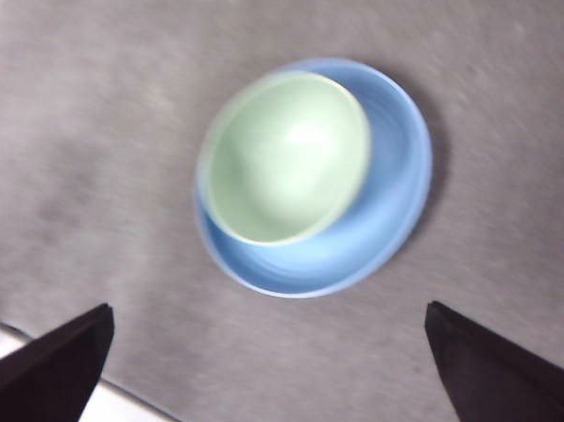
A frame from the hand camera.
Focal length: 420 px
Input: How much approach distance remains between the fingertips and the pale green bowl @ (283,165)?
A. 12.6cm B. 26.0cm
Output: B.
Input: How far does the arm still need to advance before the fingertips are even with the blue plate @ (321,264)?
A. 10.2cm B. 19.5cm
Output: B.
Input: Sideways distance, fingertips to the pale green bowl?
Output: 1.3cm to the right
Input: Measure the sideways offset of the blue plate from the jaws.
A. 4.1cm to the left B. 4.1cm to the right
Output: B.
